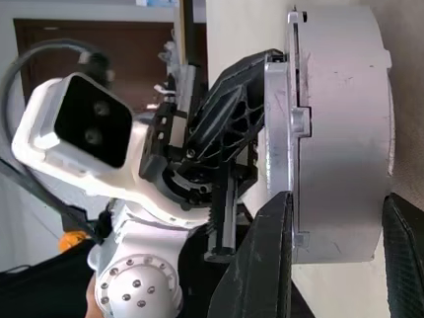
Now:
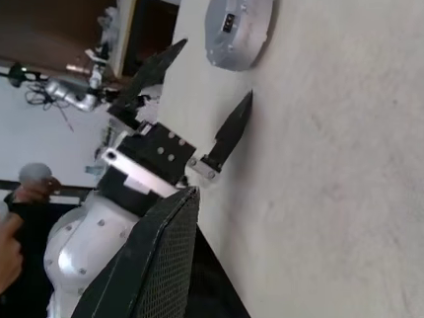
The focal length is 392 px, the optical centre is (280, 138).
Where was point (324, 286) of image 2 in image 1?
hidden
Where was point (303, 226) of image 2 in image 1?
hidden
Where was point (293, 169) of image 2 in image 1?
hidden
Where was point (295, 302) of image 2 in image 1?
hidden
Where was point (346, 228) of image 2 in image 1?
hidden
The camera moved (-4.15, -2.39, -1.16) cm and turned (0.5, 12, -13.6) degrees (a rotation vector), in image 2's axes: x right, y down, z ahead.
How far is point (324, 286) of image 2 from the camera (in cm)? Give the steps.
Same point in image 1: hidden, so can't triangulate
Estimated depth ~ 20.4 cm
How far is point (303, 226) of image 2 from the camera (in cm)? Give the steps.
Same point in image 1: hidden, so can't triangulate
Estimated depth ~ 22.7 cm
